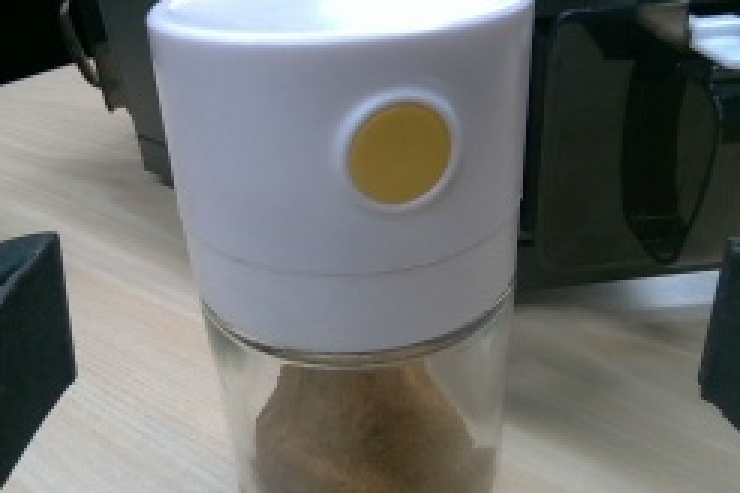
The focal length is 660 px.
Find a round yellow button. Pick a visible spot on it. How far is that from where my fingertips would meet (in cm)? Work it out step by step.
Where the fingertips would meet: pixel (371, 260), depth: about 11.2 cm
Round yellow button: pixel (398, 148), depth: about 8.4 cm
Ahead = object depth - fingertip depth = 8.4 - 11.2 = -2.8 cm
Right of the fingertips: about 0.1 cm
Down from the fingertips: about -1.6 cm
Distance = sqrt(ahead^2 + right^2 + down^2) = sqrt((-2.8)^2 + 0.1^2 + (-1.6)^2) = 3.2 cm
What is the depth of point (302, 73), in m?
0.079
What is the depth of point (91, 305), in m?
0.251
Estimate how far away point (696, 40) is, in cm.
15.5
